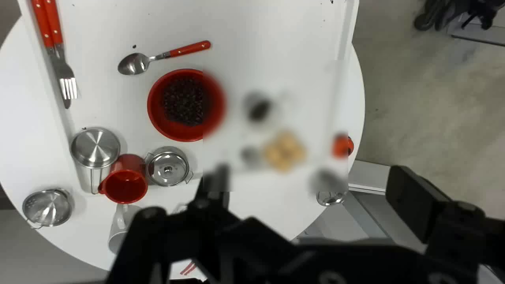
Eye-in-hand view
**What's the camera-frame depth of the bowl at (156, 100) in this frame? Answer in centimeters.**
Approx. 62.6 cm

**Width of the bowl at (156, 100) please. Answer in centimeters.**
Approx. 16.4 cm

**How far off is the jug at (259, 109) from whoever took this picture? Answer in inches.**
Approx. 28.1 in

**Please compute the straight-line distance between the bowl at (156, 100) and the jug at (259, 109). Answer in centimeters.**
Approx. 24.3 cm

